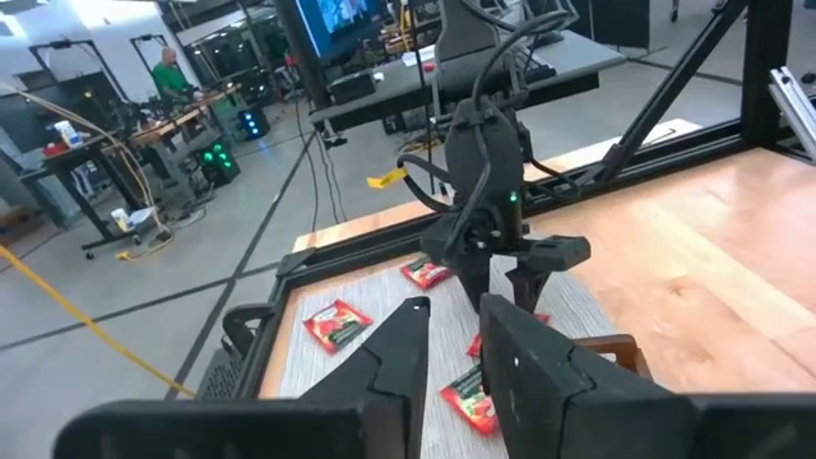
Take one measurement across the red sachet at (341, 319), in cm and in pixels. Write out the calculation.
Real size ≈ 5.9 cm
Opposite edges: (317, 338), (355, 310)
Size in pixels = √((355 − 317)² + (338 − 310)²) = 47 px
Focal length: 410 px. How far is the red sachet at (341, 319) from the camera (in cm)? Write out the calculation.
Distance = focal length × real size ÷ size in pixels = 410 × 5.9 ÷ 47 = 51.5 cm
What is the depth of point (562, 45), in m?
1.202
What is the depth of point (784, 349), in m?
0.326
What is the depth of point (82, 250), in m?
4.103
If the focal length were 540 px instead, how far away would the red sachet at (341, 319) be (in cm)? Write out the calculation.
Distance = focal length × real size ÷ size in pixels = 540 × 5.9 ÷ 47 = 67.8 cm
